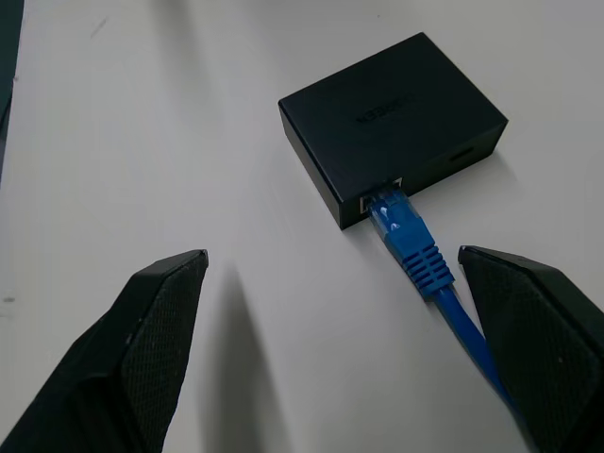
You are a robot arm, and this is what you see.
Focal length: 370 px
### Let me know the depth of the surface at <170, 90>.
16.1cm

### Estimate the true distance between the plug at pixel <401, 227> and the surface at <343, 178>.
2.1cm

### depth from camera for the surface at <167, 271>
7.7cm

### Range to the surface at <398, 241>?
10.5cm

### Depth reading at the plug at pixel <401, 227>?
10.5cm

### The surface at <394, 436> and the surface at <289, 77>: which one is nearer to the camera?
the surface at <394, 436>

### How far is the surface at <167, 271> away from the surface at <394, 436>?
7.1cm

